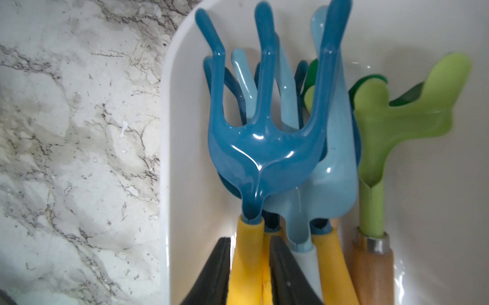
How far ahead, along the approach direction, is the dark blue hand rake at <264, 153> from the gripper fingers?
Approx. 1.8 cm.

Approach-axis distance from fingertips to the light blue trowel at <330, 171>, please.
1.8 cm from the fingertips.

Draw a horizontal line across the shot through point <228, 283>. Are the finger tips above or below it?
The finger tips appear above point <228, 283> in the shot.

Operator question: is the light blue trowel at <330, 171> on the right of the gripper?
Yes

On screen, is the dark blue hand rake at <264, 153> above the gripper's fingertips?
Yes.

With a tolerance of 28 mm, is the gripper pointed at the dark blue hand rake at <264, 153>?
No

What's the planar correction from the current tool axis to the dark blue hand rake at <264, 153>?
You'd move 1.0 cm right and 4.7 cm up.

